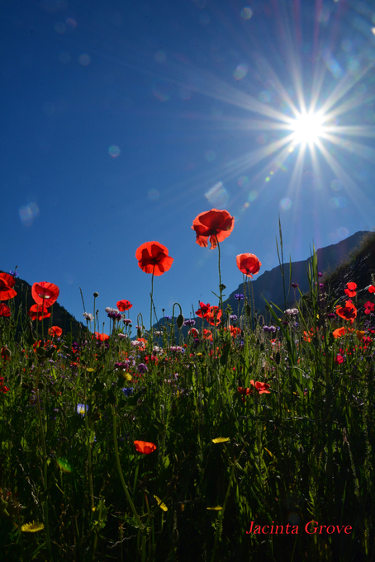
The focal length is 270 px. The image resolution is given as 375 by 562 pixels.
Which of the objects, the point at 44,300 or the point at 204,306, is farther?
the point at 204,306

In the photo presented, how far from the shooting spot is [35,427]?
5.67ft

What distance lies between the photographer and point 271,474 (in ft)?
4.23

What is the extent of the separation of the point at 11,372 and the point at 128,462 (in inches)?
47.3

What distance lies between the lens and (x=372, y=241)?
1255 centimetres

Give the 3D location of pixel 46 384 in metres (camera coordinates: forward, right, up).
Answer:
(1.64, -0.84, -0.62)

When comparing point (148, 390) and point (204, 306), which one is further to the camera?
point (204, 306)

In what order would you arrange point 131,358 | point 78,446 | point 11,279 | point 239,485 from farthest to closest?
point 131,358 → point 11,279 → point 78,446 → point 239,485

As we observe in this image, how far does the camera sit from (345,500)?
1137 mm

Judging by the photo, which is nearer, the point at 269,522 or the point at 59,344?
the point at 269,522

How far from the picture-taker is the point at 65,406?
1492mm

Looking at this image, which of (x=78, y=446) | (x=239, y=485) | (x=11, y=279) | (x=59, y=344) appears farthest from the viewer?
(x=59, y=344)

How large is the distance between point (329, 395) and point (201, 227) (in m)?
1.55

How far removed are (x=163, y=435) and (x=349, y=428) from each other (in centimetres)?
92

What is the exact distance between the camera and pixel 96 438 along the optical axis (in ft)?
5.25

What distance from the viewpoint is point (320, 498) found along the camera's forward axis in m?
1.04

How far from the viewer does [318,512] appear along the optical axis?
0.81 meters

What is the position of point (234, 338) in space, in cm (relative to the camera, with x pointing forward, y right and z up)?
(286, 49, -60)

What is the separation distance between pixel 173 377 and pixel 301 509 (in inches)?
57.6

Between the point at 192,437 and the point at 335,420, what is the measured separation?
82 centimetres

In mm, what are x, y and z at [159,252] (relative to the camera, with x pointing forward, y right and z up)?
(2267, -229, 237)

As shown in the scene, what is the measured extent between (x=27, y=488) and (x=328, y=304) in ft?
4.32

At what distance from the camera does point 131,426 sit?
1630 mm
